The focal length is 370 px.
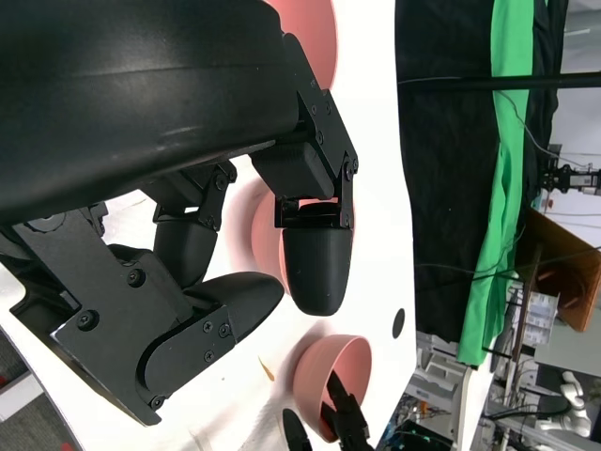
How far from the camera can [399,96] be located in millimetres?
822

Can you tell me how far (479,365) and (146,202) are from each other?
1184 mm

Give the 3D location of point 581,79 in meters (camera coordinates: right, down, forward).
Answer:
(0.466, -0.247, 0.621)

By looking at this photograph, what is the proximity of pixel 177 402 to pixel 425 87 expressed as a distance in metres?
0.735

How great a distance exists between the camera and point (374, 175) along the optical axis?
20.26 inches

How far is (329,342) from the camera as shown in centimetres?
42.5

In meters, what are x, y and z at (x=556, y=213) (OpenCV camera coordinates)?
(1.102, -0.053, 1.620)

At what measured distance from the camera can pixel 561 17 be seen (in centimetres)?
101.3

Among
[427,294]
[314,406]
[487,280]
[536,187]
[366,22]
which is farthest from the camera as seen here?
[536,187]

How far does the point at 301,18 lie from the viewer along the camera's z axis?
28.3 cm

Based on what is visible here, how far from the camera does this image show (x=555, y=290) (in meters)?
1.025

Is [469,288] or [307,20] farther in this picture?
[469,288]

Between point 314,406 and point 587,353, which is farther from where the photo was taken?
point 587,353

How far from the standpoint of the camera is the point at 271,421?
1.349 feet

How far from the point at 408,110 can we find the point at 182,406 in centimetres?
74.5

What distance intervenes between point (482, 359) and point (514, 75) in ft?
2.495

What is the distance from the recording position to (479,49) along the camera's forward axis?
70.0cm

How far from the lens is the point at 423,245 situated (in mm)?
979

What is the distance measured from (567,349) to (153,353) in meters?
1.609

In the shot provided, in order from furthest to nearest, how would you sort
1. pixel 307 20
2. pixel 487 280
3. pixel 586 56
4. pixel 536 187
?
pixel 586 56 → pixel 536 187 → pixel 487 280 → pixel 307 20

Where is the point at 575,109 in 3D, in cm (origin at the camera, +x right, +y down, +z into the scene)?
(120.2, -51.9, 164.1)

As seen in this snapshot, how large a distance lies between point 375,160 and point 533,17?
1.977 ft

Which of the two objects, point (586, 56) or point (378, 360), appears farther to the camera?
point (586, 56)
